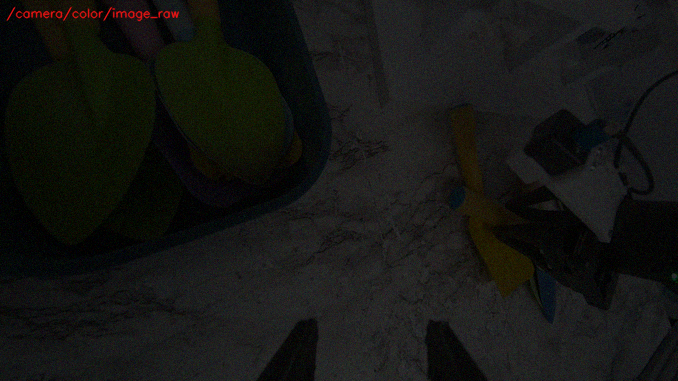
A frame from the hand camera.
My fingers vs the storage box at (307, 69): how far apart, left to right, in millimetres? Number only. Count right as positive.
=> -40
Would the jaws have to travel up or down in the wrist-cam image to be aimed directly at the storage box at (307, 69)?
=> up
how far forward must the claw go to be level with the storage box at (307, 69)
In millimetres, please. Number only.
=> 120
